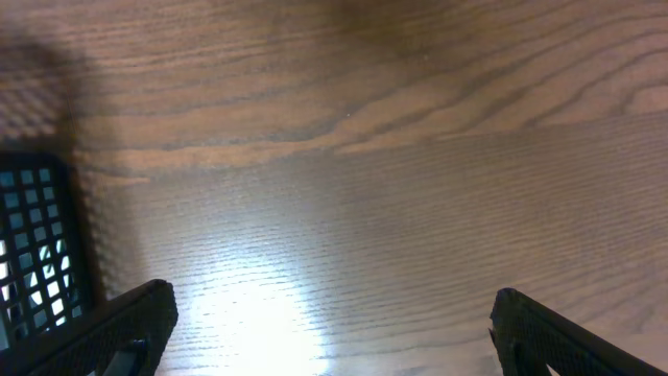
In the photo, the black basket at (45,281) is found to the left of the gripper.
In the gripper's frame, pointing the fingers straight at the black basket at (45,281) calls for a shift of 18cm to the left and 7cm down.
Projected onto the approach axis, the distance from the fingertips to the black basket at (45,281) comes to 10cm.
